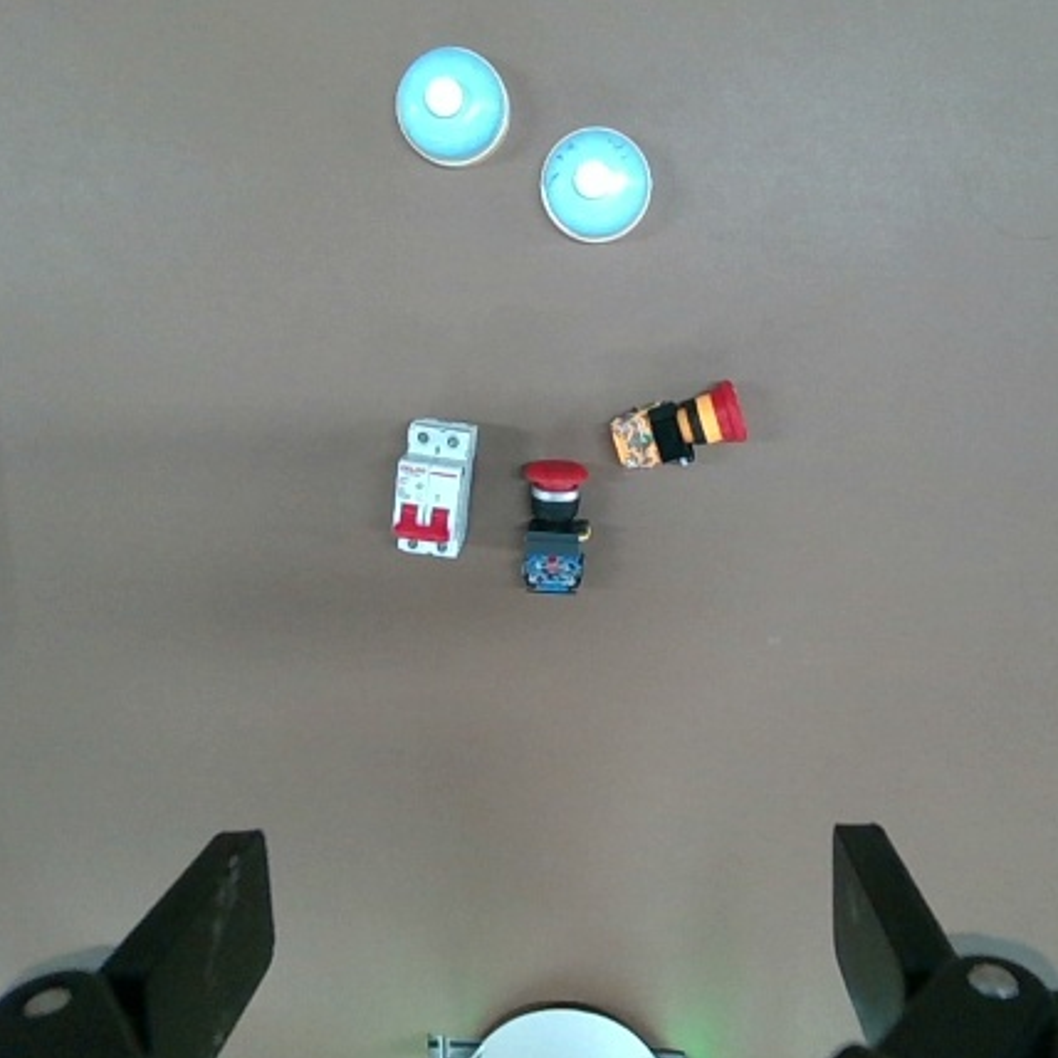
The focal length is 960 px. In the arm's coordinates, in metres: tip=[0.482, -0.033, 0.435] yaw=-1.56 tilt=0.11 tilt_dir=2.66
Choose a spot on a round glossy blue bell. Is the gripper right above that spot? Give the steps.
Round glossy blue bell: at (451, 102)
Spot straight below the gripper: (625, 447)
Offset right in the image ≈ -0.092 m
Offset up in the image ≈ 0.192 m
Image right, in the arm's axes = (cos(yaw), sin(yaw)) = (cos(-1.56), sin(-1.56)) = (0.011, -1.000)
Image up, in the arm's axes = (-sin(yaw), cos(yaw)) = (1.000, 0.011)
Move = offset right * image right + offset up * image up = -0.092 * (0.011, -1.000) + 0.192 * (1.000, 0.011) = (0.191, 0.094) m
Target = tip + move = (0.482, -0.033) + (0.191, 0.094) = (0.673, 0.061) m
Length of the move = sqrt(0.191^2 + 0.094^2) = 0.213 m
Lined up (within 0.02 m)? 0.213 >= 0.02, so no
